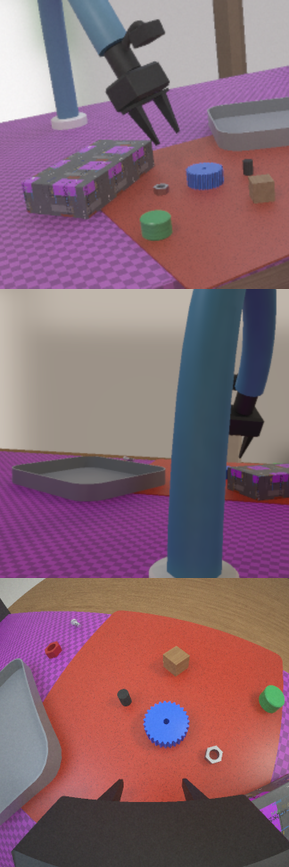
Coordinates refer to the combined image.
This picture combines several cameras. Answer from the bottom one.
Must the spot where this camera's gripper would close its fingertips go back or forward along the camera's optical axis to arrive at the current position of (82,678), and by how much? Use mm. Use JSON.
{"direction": "forward", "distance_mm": 126}

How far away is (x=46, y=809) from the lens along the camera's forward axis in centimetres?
19.3

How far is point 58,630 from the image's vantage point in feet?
1.12

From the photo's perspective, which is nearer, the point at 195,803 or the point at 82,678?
the point at 195,803

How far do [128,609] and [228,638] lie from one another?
4.999 ft

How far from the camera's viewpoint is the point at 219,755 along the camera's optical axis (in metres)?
0.18

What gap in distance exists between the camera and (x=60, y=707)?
24.9 centimetres

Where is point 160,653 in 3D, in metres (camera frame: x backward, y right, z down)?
(-0.262, 0.025, -0.113)

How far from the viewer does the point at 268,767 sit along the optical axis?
0.18 m

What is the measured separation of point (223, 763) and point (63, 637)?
39.4 centimetres

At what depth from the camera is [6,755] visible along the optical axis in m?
0.23

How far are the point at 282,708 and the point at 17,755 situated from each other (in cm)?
42.7

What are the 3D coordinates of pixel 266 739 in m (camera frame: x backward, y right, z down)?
(-0.189, 0.165, 0.024)

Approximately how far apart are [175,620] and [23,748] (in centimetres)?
35.7

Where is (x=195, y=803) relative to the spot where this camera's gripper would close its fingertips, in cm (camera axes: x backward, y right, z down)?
(8.1, 1.2, -2.1)

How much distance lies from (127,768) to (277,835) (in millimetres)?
183

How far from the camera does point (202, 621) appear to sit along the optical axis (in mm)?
1233

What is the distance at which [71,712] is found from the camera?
243mm

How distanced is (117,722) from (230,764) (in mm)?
154

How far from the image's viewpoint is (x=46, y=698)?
262mm

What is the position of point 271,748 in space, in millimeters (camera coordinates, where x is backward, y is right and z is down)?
(-184, 169, 35)
